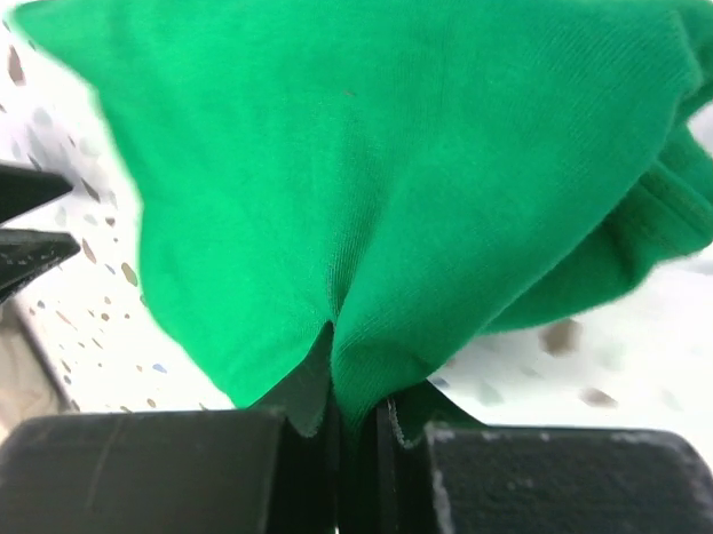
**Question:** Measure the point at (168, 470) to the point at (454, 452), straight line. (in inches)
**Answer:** 0.8

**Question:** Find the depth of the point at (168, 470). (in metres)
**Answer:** 0.031

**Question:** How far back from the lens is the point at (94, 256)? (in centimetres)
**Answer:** 33.0

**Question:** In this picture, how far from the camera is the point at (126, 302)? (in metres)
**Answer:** 0.340

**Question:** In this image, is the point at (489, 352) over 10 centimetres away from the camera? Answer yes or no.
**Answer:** yes

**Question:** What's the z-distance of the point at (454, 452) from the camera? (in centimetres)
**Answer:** 3.2

